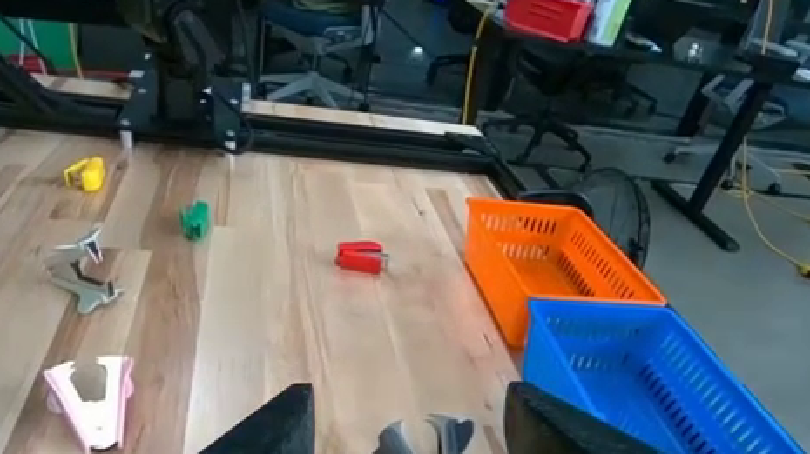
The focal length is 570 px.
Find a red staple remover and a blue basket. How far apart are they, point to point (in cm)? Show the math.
Red staple remover: pixel (363, 256), depth ≈ 47.1 cm
Blue basket: pixel (619, 357), depth ≈ 41.3 cm
Difference in the image plane ≈ 20.4 cm
Depth difference = 47.1 − 41.3 = 5.8 cm
Straight-line distance = √(difference in the image plane² + depth difference²) = √(20.4² + 5.8²) = 21.2 cm
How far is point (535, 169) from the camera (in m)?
3.137
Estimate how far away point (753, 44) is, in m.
2.674
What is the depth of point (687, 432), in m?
0.364
